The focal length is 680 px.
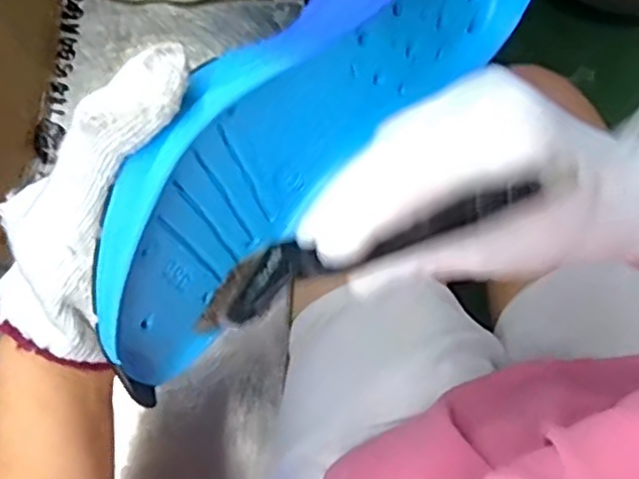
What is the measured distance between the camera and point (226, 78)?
253 millimetres

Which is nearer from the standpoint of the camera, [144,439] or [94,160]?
[94,160]

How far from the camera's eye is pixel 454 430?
1.284 ft

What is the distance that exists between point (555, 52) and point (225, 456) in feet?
4.08

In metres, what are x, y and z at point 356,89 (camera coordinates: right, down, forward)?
(0.015, -0.066, 0.300)

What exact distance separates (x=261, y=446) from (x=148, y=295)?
0.26m

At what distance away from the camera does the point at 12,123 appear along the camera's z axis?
1.575ft

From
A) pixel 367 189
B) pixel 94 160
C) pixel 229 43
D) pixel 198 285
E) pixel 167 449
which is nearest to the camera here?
pixel 94 160

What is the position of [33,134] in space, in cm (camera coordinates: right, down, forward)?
(-22.3, -8.1, 51.4)

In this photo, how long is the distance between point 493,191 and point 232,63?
106mm

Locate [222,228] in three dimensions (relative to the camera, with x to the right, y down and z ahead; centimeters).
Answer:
(-4.2, -0.5, 28.7)

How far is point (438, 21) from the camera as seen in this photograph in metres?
0.32

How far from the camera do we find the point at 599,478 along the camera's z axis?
0.26 metres

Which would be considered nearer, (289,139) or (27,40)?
(289,139)

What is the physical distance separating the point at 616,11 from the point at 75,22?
1.21 meters

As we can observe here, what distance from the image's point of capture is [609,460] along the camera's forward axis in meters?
0.27

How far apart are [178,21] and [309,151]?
0.32 metres

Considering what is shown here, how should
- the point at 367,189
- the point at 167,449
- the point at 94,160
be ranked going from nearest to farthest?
the point at 94,160 < the point at 367,189 < the point at 167,449

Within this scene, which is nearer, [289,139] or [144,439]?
[289,139]

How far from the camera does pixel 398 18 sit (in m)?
0.30

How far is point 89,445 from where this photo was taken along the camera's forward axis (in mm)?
273

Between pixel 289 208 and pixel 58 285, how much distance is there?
109 millimetres

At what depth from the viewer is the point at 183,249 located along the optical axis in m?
0.27
